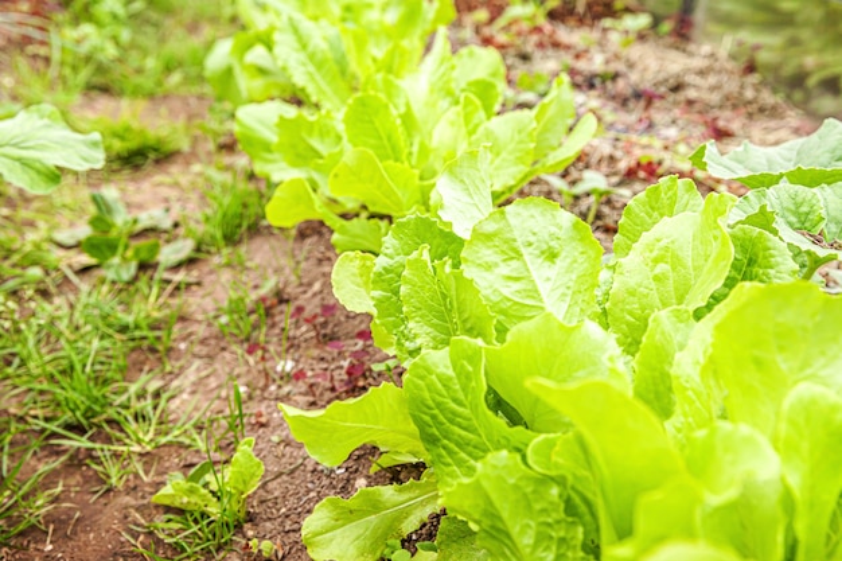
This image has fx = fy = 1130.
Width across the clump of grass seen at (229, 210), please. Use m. ~0.099m
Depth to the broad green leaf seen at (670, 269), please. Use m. ~0.823m
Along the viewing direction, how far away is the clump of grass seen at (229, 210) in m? ~1.289m
